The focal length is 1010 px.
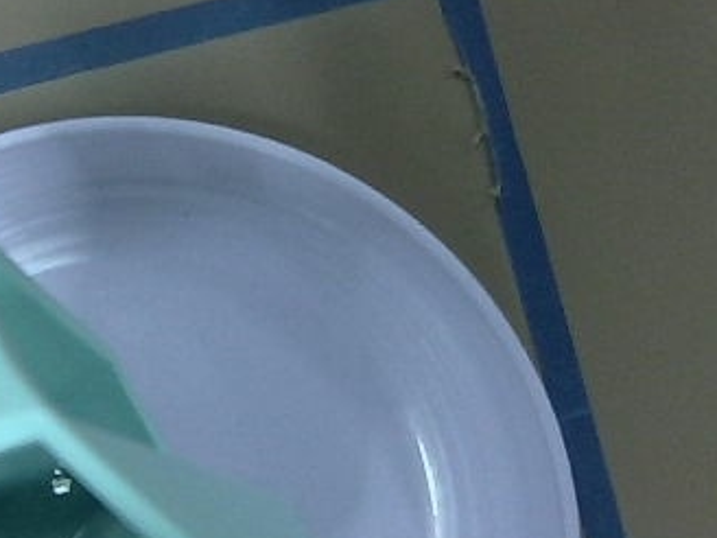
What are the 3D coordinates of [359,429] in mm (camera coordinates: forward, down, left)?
(245, 39, 0)

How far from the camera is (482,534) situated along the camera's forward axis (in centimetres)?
24.3

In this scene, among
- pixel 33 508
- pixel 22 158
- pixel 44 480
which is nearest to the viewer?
pixel 44 480

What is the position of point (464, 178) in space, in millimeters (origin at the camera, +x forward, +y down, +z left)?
(257, -23, -26)

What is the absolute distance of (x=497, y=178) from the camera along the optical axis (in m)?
0.258

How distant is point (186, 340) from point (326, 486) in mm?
49

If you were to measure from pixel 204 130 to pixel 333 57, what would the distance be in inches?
1.81

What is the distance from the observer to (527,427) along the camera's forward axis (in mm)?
235

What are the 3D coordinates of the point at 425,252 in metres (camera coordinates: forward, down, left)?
(0.230, -0.004, -0.015)

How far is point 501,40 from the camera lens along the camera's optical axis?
25.9 cm

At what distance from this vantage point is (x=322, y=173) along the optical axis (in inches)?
8.90

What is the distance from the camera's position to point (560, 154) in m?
0.261

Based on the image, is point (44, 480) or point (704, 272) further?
point (704, 272)

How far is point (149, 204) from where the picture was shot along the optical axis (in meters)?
0.232

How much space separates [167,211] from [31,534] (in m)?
0.085

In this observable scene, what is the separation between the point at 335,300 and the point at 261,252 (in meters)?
0.021

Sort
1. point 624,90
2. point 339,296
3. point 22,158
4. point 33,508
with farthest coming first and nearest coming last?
1. point 624,90
2. point 339,296
3. point 22,158
4. point 33,508

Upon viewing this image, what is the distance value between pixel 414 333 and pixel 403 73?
6.6 centimetres

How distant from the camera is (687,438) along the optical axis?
0.265m

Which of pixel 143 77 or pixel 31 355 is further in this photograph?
pixel 143 77

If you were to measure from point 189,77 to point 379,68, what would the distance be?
0.047 metres

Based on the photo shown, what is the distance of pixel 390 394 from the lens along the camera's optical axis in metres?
0.244

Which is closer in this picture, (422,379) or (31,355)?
(31,355)
